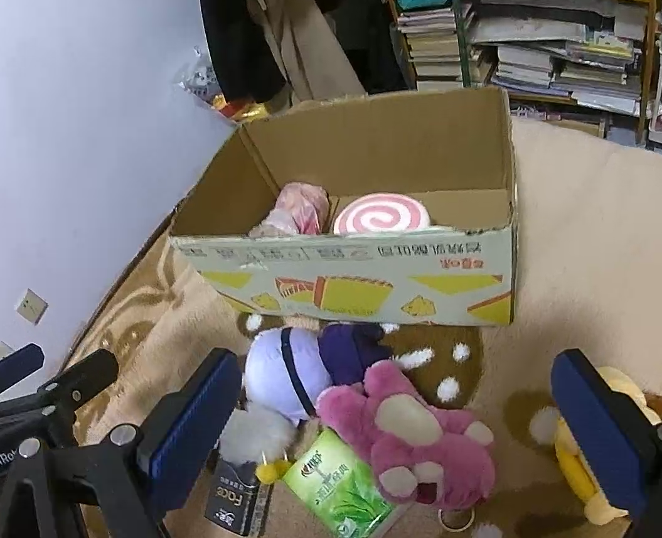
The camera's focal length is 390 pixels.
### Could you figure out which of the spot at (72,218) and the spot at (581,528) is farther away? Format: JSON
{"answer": "spot at (72,218)"}

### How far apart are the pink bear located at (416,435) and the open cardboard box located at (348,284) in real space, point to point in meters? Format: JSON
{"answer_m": 0.107}

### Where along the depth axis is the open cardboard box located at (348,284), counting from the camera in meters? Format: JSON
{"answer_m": 0.257}

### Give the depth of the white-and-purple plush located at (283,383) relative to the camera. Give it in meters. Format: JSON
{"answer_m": 0.262}

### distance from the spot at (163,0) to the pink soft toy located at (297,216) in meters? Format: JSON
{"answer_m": 1.109}

